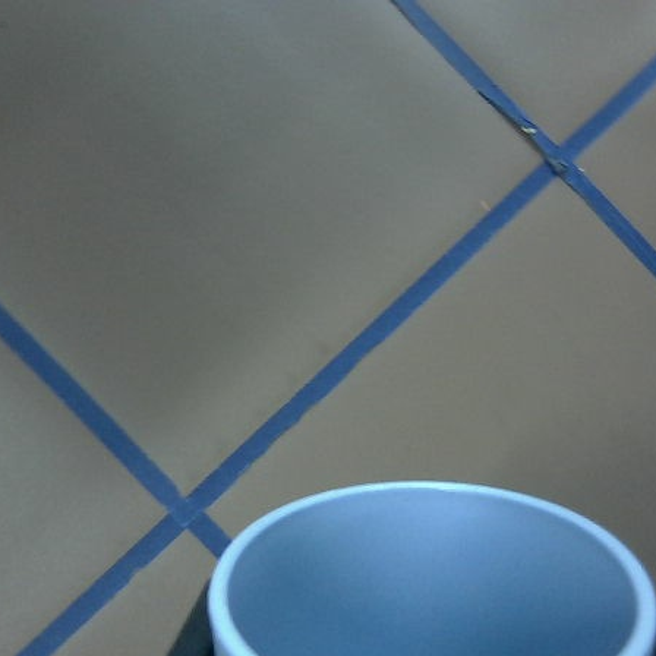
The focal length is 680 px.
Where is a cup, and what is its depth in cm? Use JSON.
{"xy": [412, 592], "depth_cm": 16.3}
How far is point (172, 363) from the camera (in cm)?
29.9
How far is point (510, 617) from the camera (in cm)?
15.4
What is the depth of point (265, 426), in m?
0.301
